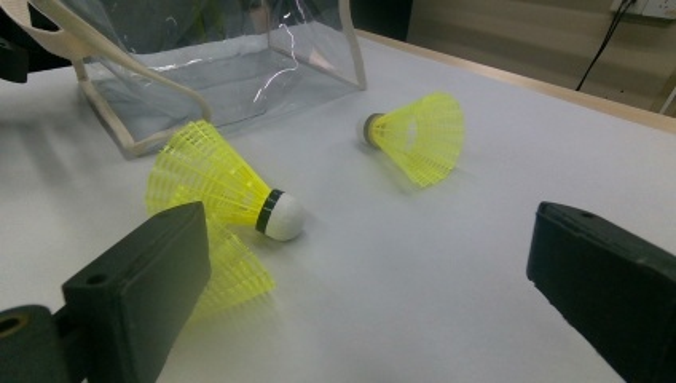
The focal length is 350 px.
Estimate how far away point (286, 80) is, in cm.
39.6
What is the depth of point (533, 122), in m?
0.326
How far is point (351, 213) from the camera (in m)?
0.223
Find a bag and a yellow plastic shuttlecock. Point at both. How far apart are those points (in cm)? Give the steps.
Bag: pixel (224, 61), depth ≈ 45.0 cm
Yellow plastic shuttlecock: pixel (416, 131), depth ≈ 26.7 cm
Offset in the image plane ≈ 24.3 cm
Depth offset = 45.0 - 26.7 = 18.3 cm
Total distance = √(offset in the image plane² + depth offset²) = √(24.3² + 18.3²) = 30.4 cm
